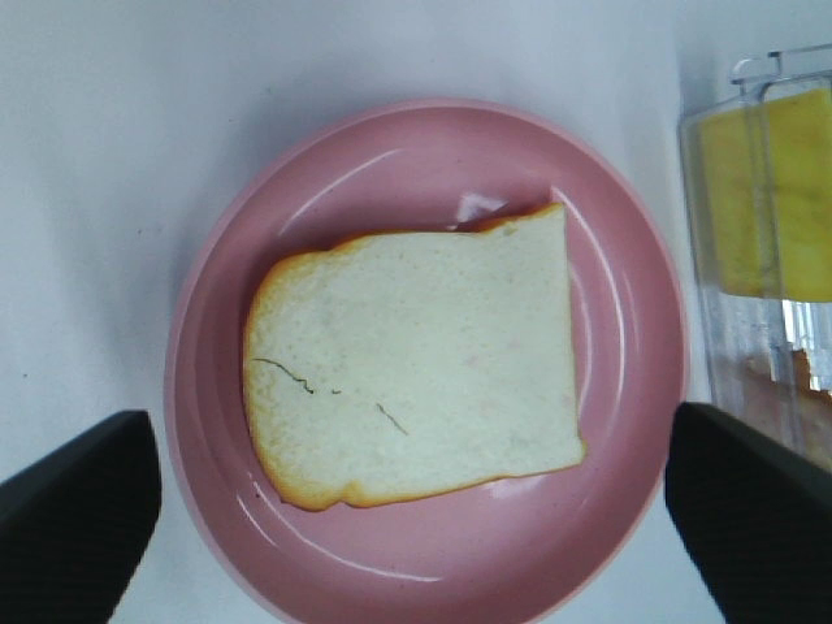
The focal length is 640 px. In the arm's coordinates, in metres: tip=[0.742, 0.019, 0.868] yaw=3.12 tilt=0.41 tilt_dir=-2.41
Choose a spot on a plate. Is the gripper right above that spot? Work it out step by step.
Plate: at (498, 551)
Where the gripper would land: (310, 345)
Gap right in the picture ≈ 0.083 m
Gap up in the picture ≈ -0.093 m
Picture right, in the arm's axes = (cos(yaw), sin(yaw)) = (cos(3.12), sin(3.12)) = (-1.000, 0.022)
Picture up, in the arm's axes = (-sin(yaw), cos(yaw)) = (-0.022, -1.000)
Move = gap right × picture right + gap up × picture up = 0.083 × (-1.000, 0.022) + (-0.093) × (-0.022, -1.000) = (-0.081, 0.095) m
Target = tip + move = (0.742, 0.019) + (-0.081, 0.095) = (0.661, 0.114) m
Length of the move = √((-0.081)² + 0.095²) = 0.125 m
Lined up (within 0.02 m)? 0.125 ≥ 0.02, so no
